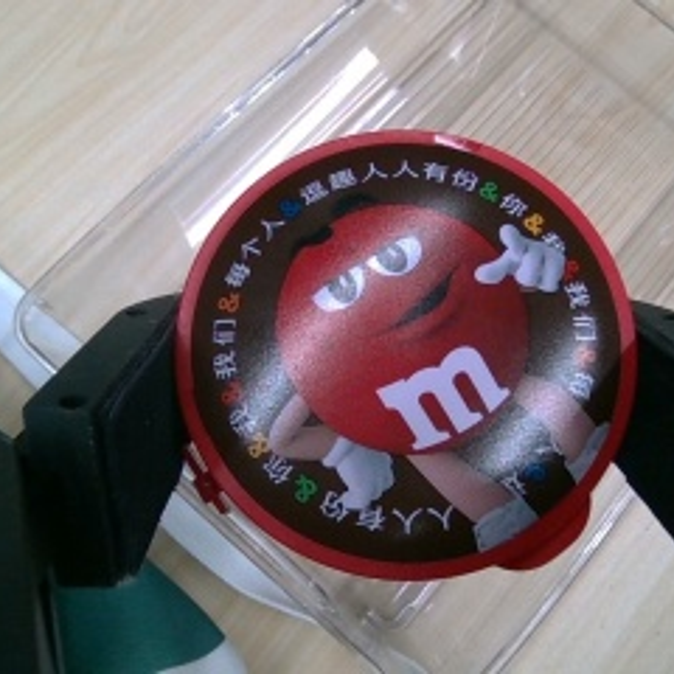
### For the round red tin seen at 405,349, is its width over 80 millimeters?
no

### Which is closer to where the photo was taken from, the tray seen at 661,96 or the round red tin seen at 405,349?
the round red tin

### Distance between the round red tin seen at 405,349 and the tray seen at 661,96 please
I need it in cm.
27.4 centimeters

